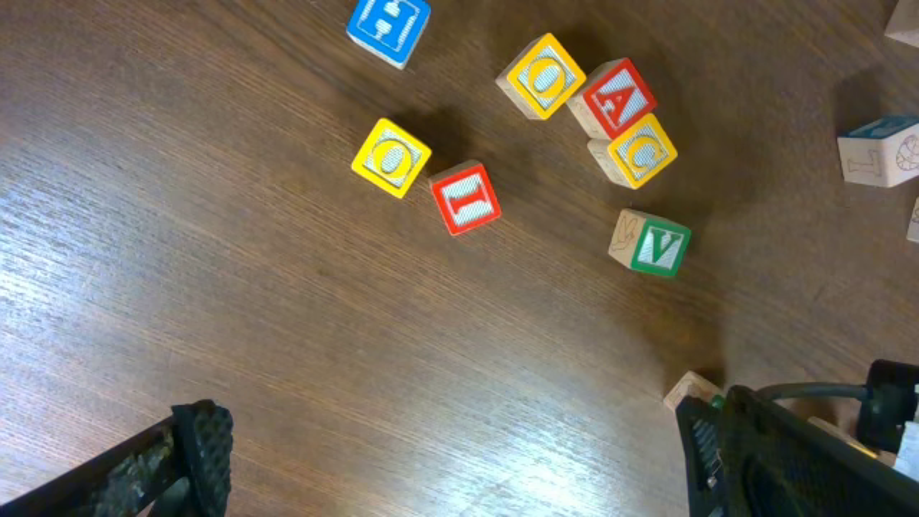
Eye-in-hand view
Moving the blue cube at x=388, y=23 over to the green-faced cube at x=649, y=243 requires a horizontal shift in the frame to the right.
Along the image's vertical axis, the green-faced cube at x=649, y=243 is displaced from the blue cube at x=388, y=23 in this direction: down.
